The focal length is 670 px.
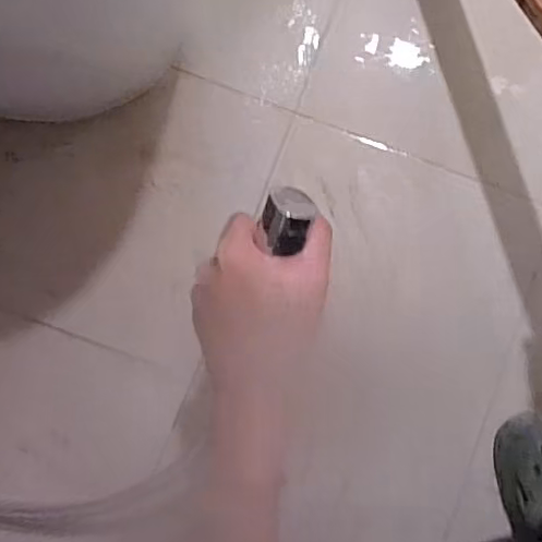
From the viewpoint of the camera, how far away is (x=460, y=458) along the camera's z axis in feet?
2.302

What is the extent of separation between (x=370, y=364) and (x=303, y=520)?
0.170 metres

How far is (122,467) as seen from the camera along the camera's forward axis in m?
0.704

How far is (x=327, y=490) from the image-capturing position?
0.711 m

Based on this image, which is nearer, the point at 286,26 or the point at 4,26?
the point at 4,26

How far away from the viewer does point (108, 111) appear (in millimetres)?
724

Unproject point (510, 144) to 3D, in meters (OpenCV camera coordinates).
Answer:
(0.262, -0.138, 0.703)

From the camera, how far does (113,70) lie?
0.708 meters

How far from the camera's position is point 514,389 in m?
0.695

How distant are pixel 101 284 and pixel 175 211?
0.356 ft

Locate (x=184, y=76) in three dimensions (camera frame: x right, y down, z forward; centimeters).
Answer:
(-9.2, -20.9, 72.0)

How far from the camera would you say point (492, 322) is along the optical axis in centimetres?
70.0

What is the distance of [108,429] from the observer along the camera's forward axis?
715mm

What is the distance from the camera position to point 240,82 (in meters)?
0.714

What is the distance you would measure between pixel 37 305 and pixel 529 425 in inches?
20.47

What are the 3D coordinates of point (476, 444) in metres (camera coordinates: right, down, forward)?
(0.215, 0.180, 0.699)

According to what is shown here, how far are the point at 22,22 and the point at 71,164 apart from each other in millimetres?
151

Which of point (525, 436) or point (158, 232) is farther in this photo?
point (158, 232)

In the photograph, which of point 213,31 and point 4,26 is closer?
point 4,26

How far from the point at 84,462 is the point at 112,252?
215 mm

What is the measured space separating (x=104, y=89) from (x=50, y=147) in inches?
3.36
